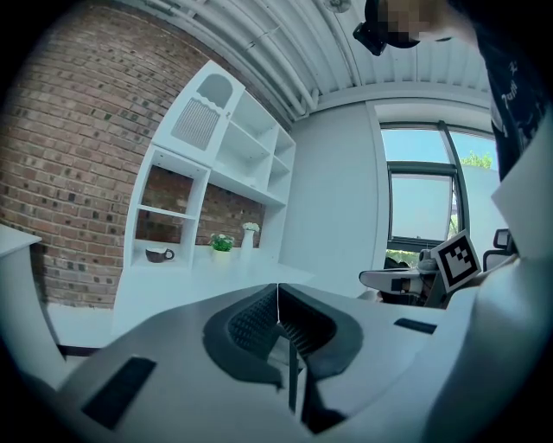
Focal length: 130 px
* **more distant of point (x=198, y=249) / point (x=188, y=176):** point (x=198, y=249)
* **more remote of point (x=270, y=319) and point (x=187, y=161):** point (x=187, y=161)
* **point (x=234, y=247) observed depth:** 99.4 centimeters
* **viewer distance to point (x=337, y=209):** 111.8 centimeters
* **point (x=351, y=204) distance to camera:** 105.9 centimeters
